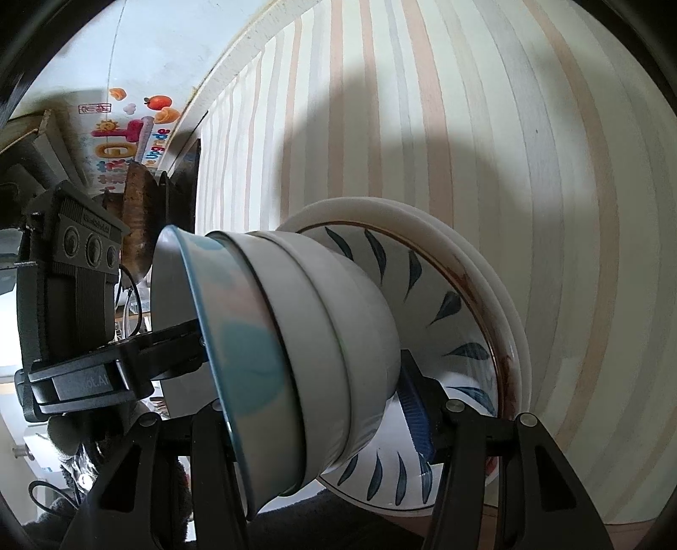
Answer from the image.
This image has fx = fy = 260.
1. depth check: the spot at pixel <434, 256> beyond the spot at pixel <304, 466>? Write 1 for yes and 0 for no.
1
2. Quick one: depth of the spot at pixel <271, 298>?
It's about 7.5 cm away.
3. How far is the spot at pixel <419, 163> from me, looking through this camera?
Maybe 13.3 cm.
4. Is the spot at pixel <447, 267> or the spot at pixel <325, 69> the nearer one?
That would be the spot at pixel <447, 267>.
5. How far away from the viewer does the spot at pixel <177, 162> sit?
About 57.3 cm.
